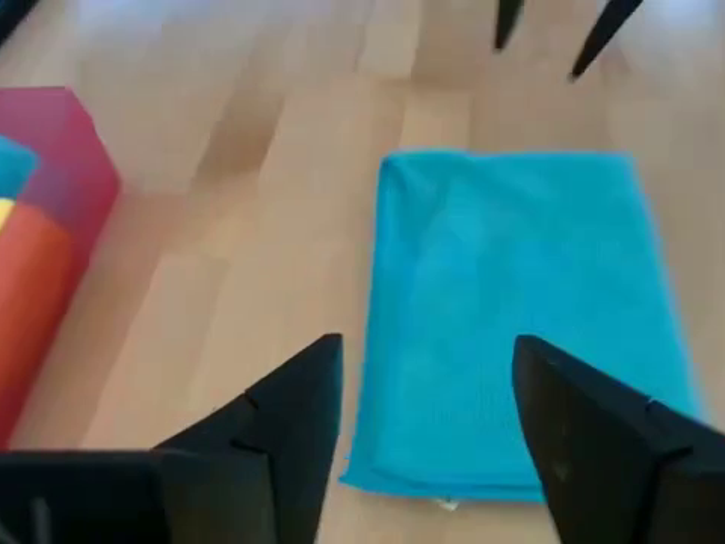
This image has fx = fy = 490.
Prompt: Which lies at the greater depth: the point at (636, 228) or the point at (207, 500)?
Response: the point at (636, 228)

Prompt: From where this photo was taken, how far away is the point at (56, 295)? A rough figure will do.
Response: 293 millimeters

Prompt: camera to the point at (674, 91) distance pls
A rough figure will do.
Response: 350 millimeters

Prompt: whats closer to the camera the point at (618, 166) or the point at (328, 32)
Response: the point at (618, 166)

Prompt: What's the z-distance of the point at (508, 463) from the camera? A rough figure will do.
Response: 223 millimeters

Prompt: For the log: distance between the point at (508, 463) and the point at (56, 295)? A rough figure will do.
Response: 268 millimeters

